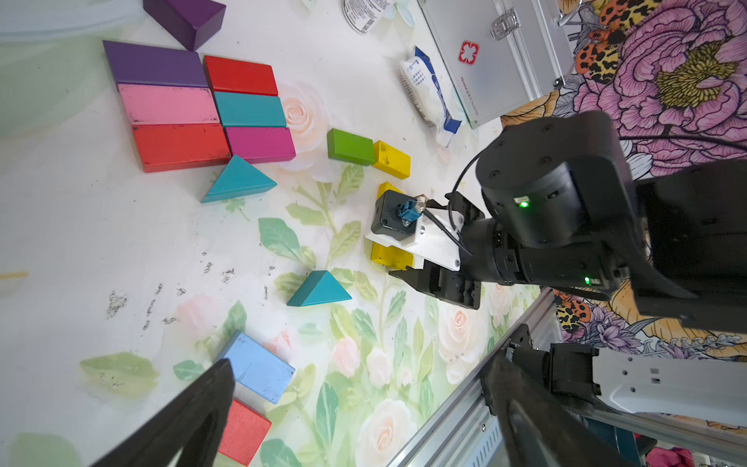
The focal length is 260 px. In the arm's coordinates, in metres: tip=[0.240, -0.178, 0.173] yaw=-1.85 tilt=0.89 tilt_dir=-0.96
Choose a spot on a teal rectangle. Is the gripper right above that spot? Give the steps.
Teal rectangle: pixel (242, 109)
Going straight down, the gripper lands at: (244, 317)
Offset right in the image: about -0.018 m
Offset up in the image: about 0.174 m
Image right, in the arm's axes = (cos(yaw), sin(yaw)) = (cos(-1.85), sin(-1.85)) = (-0.276, -0.961)
Image up, in the arm's axes = (-sin(yaw), cos(yaw)) = (0.961, -0.276)
Move = offset right * image right + offset up * image up = -0.018 * (-0.276, -0.961) + 0.174 * (0.961, -0.276) = (0.172, -0.031) m
Goal = tip + move = (0.240, -0.178) + (0.172, -0.031) = (0.412, -0.209) m
Distance to move = sqrt(0.172^2 + (-0.031)^2) = 0.175 m
Lined up (within 0.02 m)? 0.175 >= 0.02, so no
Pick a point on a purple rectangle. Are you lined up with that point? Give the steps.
Purple rectangle: pixel (141, 64)
Going straight down, the gripper lands at: (244, 317)
Offset right in the image: about -0.089 m
Offset up in the image: about 0.180 m
Image right, in the arm's axes = (cos(yaw), sin(yaw)) = (cos(-1.85), sin(-1.85)) = (-0.276, -0.961)
Image up, in the arm's axes = (-sin(yaw), cos(yaw)) = (0.961, -0.276)
Move = offset right * image right + offset up * image up = -0.089 * (-0.276, -0.961) + 0.180 * (0.961, -0.276) = (0.198, 0.036) m
Goal = tip + move = (0.240, -0.178) + (0.198, 0.036) = (0.438, -0.142) m
Distance to move = sqrt(0.198^2 + 0.036^2) = 0.201 m
Lined up (within 0.02 m)? 0.201 >= 0.02, so no
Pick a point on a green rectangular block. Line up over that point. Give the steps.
Green rectangular block: pixel (351, 148)
Going straight down, the gripper lands at: (244, 317)
Offset right in the image: about 0.105 m
Offset up in the image: about 0.175 m
Image right, in the arm's axes = (cos(yaw), sin(yaw)) = (cos(-1.85), sin(-1.85)) = (-0.276, -0.961)
Image up, in the arm's axes = (-sin(yaw), cos(yaw)) = (0.961, -0.276)
Move = offset right * image right + offset up * image up = 0.105 * (-0.276, -0.961) + 0.175 * (0.961, -0.276) = (0.139, -0.149) m
Goal = tip + move = (0.240, -0.178) + (0.139, -0.149) = (0.379, -0.327) m
Distance to move = sqrt(0.139^2 + (-0.149)^2) = 0.204 m
Lined up already (within 0.02 m)? 0.204 >= 0.02, so no
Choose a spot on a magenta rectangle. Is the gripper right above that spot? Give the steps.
Magenta rectangle: pixel (260, 144)
Going straight down, the gripper lands at: (244, 317)
Offset right in the image: about 0.001 m
Offset up in the image: about 0.146 m
Image right, in the arm's axes = (cos(yaw), sin(yaw)) = (cos(-1.85), sin(-1.85)) = (-0.276, -0.961)
Image up, in the arm's axes = (-sin(yaw), cos(yaw)) = (0.961, -0.276)
Move = offset right * image right + offset up * image up = 0.001 * (-0.276, -0.961) + 0.146 * (0.961, -0.276) = (0.140, -0.041) m
Goal = tip + move = (0.240, -0.178) + (0.140, -0.041) = (0.380, -0.219) m
Distance to move = sqrt(0.140^2 + (-0.041)^2) = 0.146 m
Lined up (within 0.02 m)? 0.146 >= 0.02, so no
